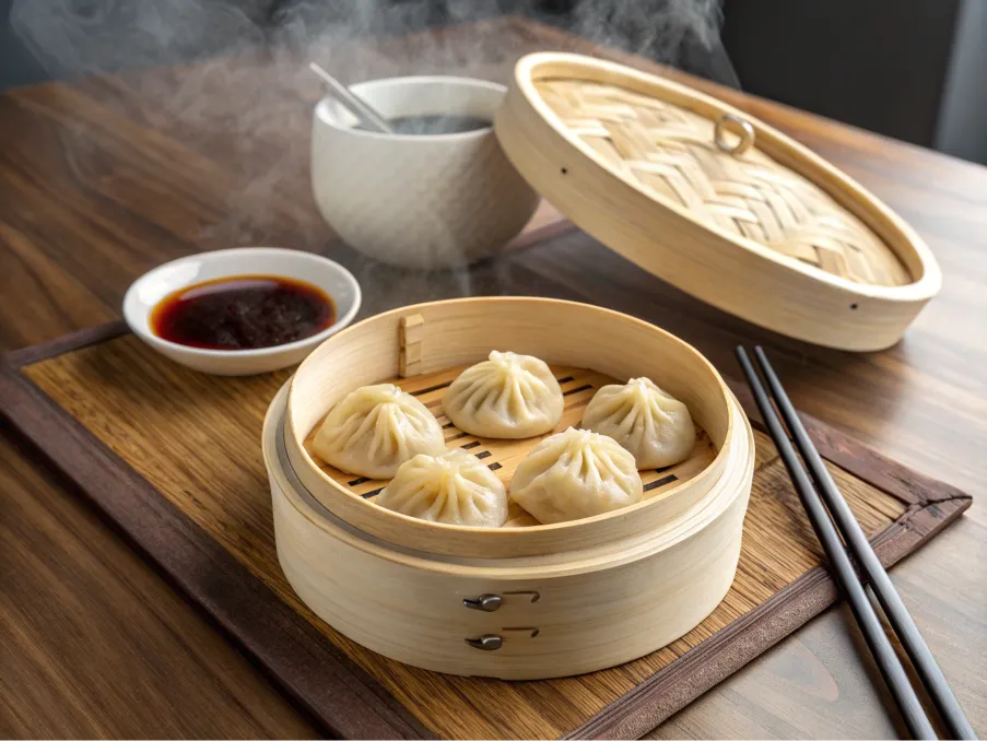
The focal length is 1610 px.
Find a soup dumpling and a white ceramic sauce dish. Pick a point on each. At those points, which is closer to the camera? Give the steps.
Soup dumpling: at (575, 478), depth ≈ 60.5 cm
White ceramic sauce dish: at (233, 269), depth ≈ 78.6 cm
Comparison: 60.5 < 78.6
Closer: soup dumpling
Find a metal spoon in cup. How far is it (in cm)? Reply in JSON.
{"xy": [353, 102], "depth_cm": 81.1}
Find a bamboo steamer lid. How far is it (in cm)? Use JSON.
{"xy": [715, 203], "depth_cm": 75.4}
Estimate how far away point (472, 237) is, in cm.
81.6
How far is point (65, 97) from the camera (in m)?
1.040
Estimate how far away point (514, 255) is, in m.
0.858
